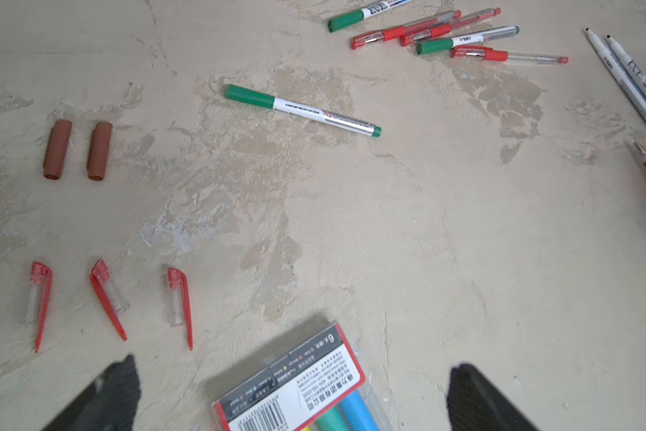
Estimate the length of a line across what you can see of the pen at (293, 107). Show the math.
Actual span: about 14.1 cm
Endpoints: (226, 90), (381, 131)
Apparent span = sqrt((381 - 226)^2 + (131 - 90)^2) = 160 px
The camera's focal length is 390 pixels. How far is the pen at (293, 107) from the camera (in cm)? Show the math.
Distance from the camera = focal length * actual span / apparent span = 390 * 14.1 / 160 = 34.4 cm
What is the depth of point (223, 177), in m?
0.31
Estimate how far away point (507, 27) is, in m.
0.44
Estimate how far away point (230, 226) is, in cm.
29.6
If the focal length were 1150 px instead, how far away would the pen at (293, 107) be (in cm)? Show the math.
Distance from the camera = focal length * actual span / apparent span = 1150 * 14.1 / 160 = 101.3 cm
